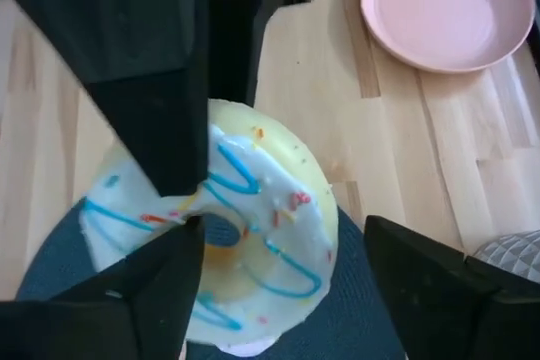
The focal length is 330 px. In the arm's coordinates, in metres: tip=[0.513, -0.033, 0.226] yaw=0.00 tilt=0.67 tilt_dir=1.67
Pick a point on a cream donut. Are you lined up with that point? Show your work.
Cream donut: pixel (266, 275)
Going straight down, the gripper lands at: (292, 233)
Error right in the image ≈ -0.008 m
Error up in the image ≈ -0.014 m
Image right, in the arm's axes = (cos(yaw), sin(yaw)) = (cos(0.00), sin(0.00)) = (1.000, 0.000)
Image up, in the arm's axes = (-sin(yaw), cos(yaw)) = (0.000, 1.000)
Move = error right × image right + error up × image up = -0.008 × (1.000, 0.000) + (-0.014) × (0.000, 1.000) = (-0.008, -0.014) m
Target = tip + move = (0.513, -0.033) + (-0.008, -0.014) = (0.505, -0.047) m
Length of the move = √((-0.008)² + (-0.014)²) = 0.016 m
Lined up (within 0.02 m)? 0.016 < 0.02, so yes
